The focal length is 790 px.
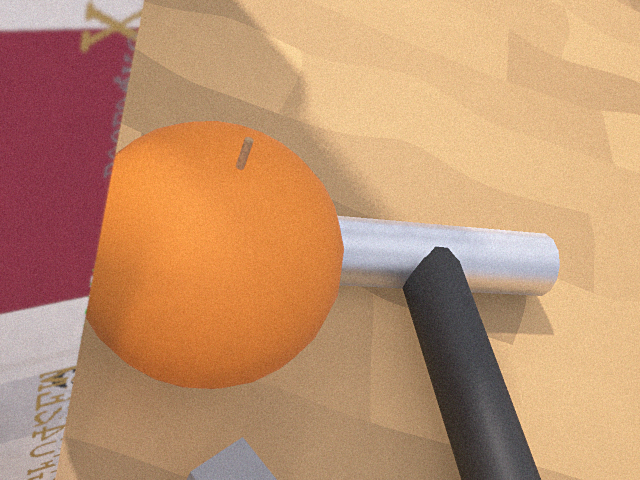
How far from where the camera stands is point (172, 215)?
20.9 centimetres

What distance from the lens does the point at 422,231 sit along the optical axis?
30.6 centimetres

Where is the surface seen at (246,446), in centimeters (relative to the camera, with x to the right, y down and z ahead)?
(-2.1, 6.0, 23.0)

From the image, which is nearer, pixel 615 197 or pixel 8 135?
pixel 8 135

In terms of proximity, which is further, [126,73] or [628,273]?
[628,273]

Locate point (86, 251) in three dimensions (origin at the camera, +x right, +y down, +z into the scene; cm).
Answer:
(-4.2, 0.2, 14.1)

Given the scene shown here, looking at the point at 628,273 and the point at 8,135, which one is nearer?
the point at 8,135

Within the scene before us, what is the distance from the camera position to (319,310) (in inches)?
9.11

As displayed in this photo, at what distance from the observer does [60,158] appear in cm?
12.0

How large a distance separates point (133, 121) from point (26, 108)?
229 millimetres

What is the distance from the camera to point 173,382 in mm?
231

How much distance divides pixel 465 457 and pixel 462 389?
0.074 ft

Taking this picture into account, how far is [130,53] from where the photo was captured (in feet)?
0.364

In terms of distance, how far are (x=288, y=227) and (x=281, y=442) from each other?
79mm

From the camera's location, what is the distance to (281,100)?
376 mm

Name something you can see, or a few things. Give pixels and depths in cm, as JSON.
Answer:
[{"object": "hammer", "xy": [456, 322], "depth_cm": 28.3}]

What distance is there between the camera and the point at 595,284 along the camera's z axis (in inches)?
14.21

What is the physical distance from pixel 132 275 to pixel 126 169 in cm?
3.1
